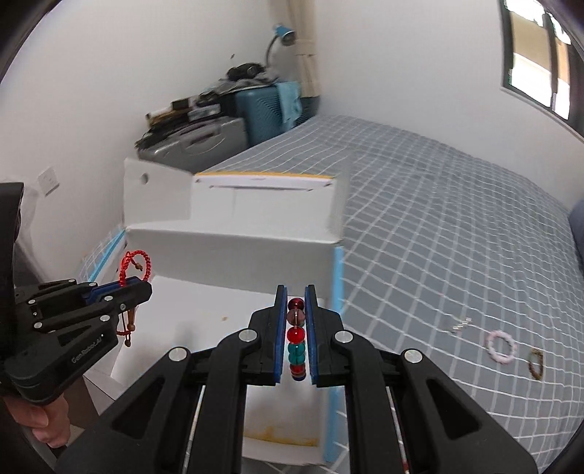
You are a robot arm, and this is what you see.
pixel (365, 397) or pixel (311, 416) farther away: pixel (311, 416)
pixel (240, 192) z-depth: 50cm
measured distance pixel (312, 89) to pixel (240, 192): 87cm
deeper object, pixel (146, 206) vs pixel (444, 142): pixel (444, 142)
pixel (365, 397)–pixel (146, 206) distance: 43cm
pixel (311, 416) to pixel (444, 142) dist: 116cm
